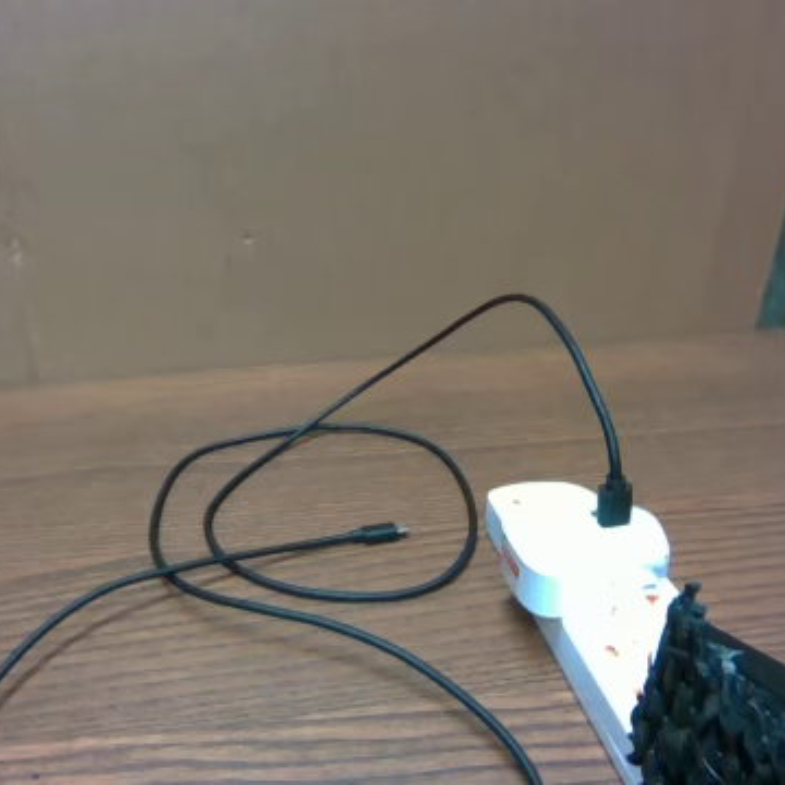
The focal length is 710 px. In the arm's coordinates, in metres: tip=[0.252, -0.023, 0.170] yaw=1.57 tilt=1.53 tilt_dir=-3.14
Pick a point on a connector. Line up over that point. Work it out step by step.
Connector: pixel (384, 533)
Spot straight below the gripper: below the picture
Offset right in the picture ≈ 0.030 m
Offset up in the picture ≈ 0.253 m
Picture right, in the arm's axes = (cos(yaw), sin(yaw)) = (cos(1.57), sin(1.57)) = (0.001, 1.000)
Picture up, in the arm's axes = (-sin(yaw), cos(yaw)) = (-1.000, 0.001)
Move = offset right × picture right + offset up × picture up = 0.030 × (0.001, 1.000) + 0.253 × (-1.000, 0.001) = (-0.253, 0.030) m
New position = tip + move = (0.252, -0.023) + (-0.253, 0.030) = (-0.001, 0.007) m
Length of the move = √((-0.253)² + 0.030²) = 0.255 m
Lined up already (within 0.02 m)? 0.255 ≥ 0.02, so no
